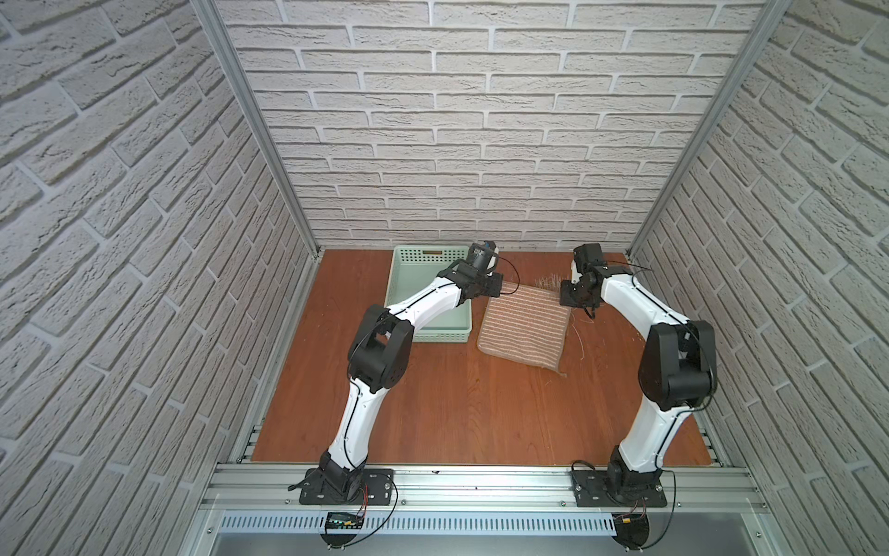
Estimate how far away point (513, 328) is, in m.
1.019
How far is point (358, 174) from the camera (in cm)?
103.9
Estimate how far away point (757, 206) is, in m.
0.752
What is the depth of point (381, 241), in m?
1.246
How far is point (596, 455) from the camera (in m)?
0.809
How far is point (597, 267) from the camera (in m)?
0.718
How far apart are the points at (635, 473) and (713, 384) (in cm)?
25.1
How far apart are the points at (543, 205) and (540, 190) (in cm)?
6.8
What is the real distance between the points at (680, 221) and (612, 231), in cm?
22.2
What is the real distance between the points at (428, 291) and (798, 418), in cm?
77.3
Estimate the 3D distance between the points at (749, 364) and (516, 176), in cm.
76.1
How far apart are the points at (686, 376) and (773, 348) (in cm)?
37.3
